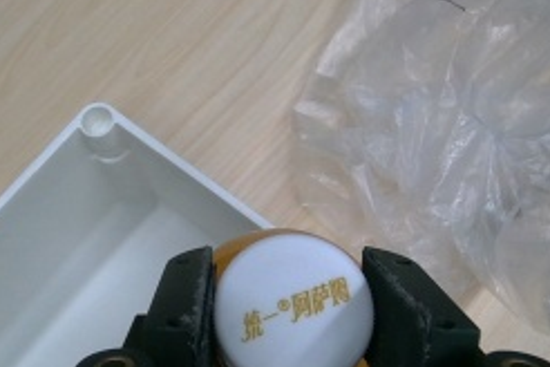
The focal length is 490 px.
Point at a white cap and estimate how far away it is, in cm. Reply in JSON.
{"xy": [294, 309], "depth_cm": 9.0}
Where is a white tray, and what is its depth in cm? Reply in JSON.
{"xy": [30, 298], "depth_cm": 29.3}
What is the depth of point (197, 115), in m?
0.327
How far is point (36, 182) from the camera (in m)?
0.240
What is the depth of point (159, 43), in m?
0.342
